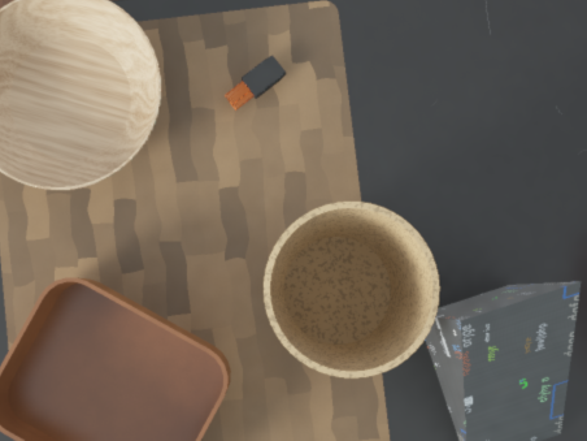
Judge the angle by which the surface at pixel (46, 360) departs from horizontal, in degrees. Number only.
0
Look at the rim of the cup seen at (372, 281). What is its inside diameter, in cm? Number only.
8.6
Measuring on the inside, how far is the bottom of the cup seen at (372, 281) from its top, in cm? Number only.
13.3
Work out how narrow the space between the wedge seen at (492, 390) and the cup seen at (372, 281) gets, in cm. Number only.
0.8
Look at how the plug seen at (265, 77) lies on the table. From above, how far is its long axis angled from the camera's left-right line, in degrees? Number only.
38
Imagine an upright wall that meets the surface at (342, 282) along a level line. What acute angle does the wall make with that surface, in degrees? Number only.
90
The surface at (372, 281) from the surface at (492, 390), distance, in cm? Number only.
12.0
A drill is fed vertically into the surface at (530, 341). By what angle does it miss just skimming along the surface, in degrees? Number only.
30
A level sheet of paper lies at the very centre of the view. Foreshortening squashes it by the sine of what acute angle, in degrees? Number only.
86
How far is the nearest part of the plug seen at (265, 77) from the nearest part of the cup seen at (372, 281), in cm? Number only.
9.6
